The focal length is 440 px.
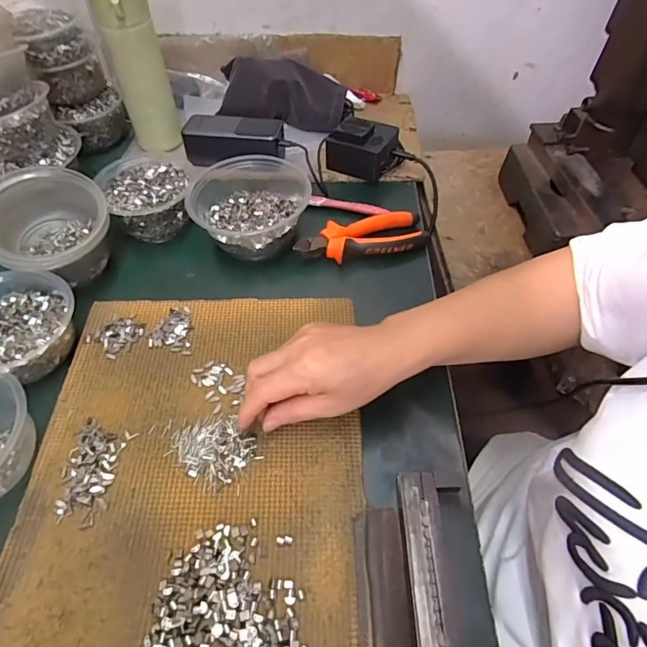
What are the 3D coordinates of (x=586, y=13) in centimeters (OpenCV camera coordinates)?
(35.7, -42.3, 59.9)

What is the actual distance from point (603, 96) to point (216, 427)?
472 millimetres

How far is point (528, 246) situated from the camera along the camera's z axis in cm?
53.8

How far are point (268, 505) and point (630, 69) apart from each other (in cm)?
48.0

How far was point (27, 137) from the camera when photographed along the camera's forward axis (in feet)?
1.60

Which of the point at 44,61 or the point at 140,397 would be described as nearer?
the point at 140,397

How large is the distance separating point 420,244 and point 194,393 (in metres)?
0.29

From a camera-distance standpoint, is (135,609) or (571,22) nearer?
(135,609)

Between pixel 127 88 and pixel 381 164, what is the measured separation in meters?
0.33

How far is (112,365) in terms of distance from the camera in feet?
1.36

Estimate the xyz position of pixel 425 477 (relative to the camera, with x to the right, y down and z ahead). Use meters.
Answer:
(0.074, 0.112, 0.331)

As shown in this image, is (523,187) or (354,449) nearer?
(354,449)

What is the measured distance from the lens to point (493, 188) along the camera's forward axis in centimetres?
60.0

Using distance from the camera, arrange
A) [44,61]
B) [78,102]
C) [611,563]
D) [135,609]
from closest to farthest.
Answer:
[611,563]
[135,609]
[44,61]
[78,102]

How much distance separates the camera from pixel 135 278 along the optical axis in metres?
0.50

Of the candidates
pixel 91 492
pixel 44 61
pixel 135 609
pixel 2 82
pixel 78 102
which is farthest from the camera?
pixel 78 102

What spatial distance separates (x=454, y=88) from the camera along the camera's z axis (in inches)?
27.49

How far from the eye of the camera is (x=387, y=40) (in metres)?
0.65

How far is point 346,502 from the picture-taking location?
341 millimetres

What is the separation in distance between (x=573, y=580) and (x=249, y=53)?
73.9 cm

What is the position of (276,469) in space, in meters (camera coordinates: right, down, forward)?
(-0.037, 0.116, 0.355)

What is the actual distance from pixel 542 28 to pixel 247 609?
30.43 inches

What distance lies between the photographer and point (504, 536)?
14.76 inches
